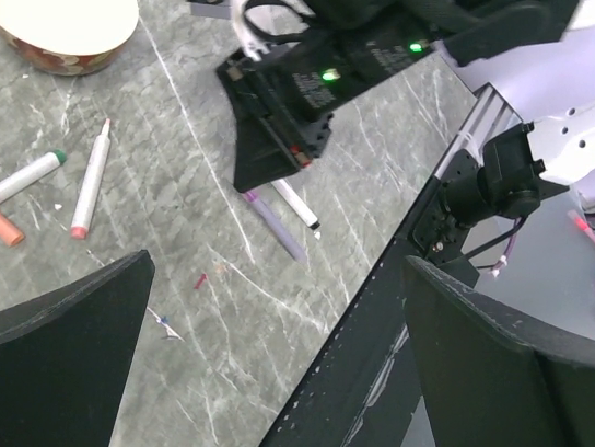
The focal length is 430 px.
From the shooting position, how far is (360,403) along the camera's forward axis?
1.357 ft

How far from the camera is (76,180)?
0.353 metres

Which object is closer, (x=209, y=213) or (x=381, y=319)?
(x=209, y=213)

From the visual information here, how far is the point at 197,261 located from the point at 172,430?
0.446 ft

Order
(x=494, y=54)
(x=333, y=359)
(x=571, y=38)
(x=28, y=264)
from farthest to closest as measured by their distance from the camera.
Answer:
(x=571, y=38), (x=333, y=359), (x=28, y=264), (x=494, y=54)

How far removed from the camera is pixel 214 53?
1.530ft

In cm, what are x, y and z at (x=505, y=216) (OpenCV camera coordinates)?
(23.8, -0.8, 48.8)

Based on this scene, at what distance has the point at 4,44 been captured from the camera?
0.358 meters

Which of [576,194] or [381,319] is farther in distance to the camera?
[576,194]

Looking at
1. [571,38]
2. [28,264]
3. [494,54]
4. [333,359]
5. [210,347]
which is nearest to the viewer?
[494,54]

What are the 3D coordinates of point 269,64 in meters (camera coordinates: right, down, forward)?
(-0.020, -0.114, 0.303)

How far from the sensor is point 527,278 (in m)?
0.607

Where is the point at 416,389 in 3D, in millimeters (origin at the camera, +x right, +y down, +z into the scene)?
(123, 172, 449)

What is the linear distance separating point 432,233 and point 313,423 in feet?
0.880

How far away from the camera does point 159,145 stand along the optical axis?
399mm

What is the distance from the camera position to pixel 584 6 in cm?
23.4

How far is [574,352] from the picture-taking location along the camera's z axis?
7.0 centimetres

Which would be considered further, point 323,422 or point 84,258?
point 323,422

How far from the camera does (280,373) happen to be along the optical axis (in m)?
0.388

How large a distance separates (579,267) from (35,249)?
744 mm

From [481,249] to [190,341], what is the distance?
39.9 centimetres

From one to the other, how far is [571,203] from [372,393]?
0.544m

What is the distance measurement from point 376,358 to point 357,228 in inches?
5.53
